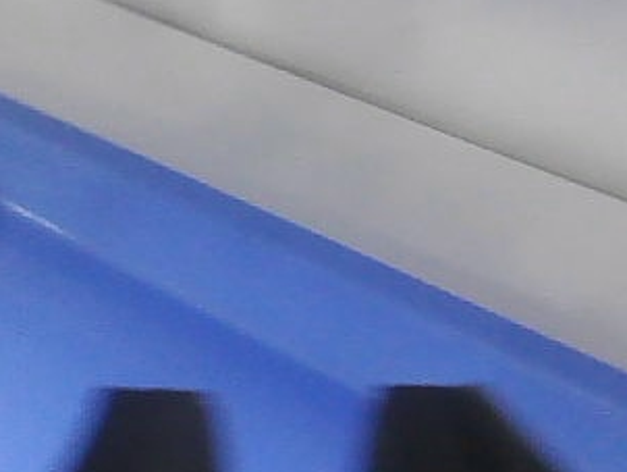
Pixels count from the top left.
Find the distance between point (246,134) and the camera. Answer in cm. roughly 43.1 centimetres
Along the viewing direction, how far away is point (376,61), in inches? roughly 17.8 inches
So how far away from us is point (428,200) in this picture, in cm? roughly 39.9 centimetres
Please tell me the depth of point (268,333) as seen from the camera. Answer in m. roughly 0.317 metres
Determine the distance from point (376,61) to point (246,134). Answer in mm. roughly 70 millimetres
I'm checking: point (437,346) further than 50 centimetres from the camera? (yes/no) no
